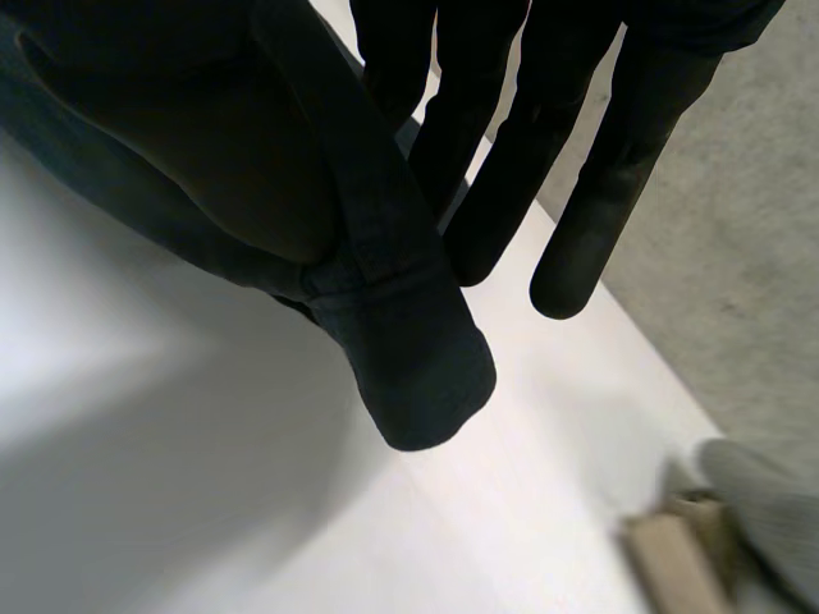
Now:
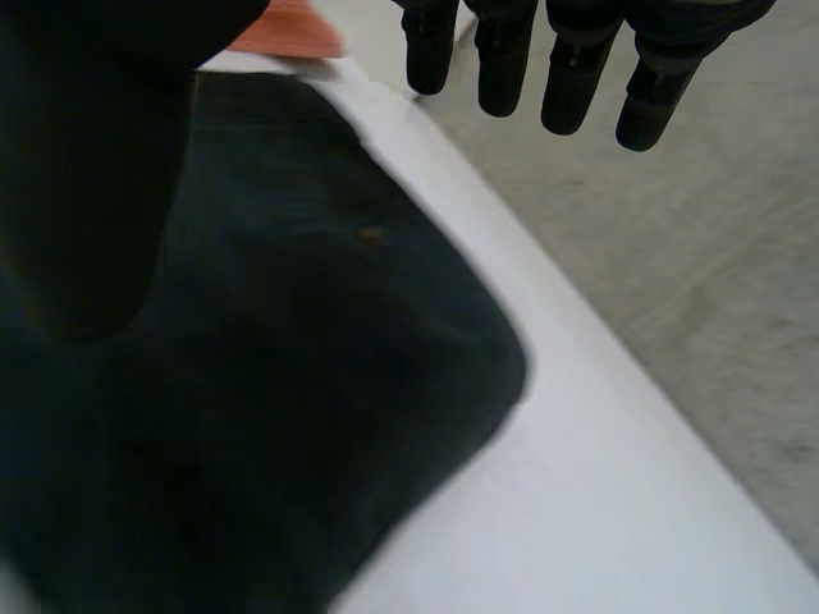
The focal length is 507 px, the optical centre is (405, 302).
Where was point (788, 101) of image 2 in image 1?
out of view
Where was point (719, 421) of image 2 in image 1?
[555, 188]
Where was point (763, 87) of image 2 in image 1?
out of view
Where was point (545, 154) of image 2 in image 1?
out of view
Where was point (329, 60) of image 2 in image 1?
out of view
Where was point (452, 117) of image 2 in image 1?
out of view
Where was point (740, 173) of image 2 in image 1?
out of view
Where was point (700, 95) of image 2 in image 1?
out of view
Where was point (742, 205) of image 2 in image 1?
out of view
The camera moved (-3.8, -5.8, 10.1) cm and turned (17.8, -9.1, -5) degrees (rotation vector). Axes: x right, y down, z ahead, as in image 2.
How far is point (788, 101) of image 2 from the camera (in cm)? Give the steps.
Same point in image 1: out of view, so can't triangulate
Estimated depth ≈ 57.1 cm
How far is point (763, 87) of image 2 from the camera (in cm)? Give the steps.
Same point in image 1: out of view, so can't triangulate
Estimated depth ≈ 58.8 cm
